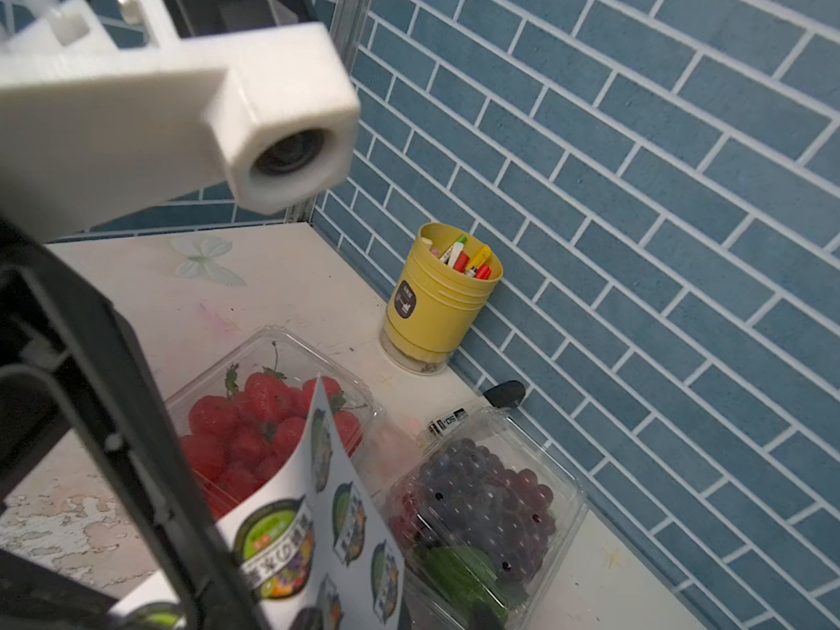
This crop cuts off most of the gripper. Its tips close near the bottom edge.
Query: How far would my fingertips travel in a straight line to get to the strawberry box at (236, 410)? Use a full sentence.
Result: The gap between the jaw tips and the strawberry box at (236, 410) is about 34.9 centimeters.
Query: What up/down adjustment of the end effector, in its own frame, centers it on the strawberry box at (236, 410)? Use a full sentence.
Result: The up/down move of the end effector in its own frame that lines it up with the strawberry box at (236, 410) is 13.8 centimeters down.
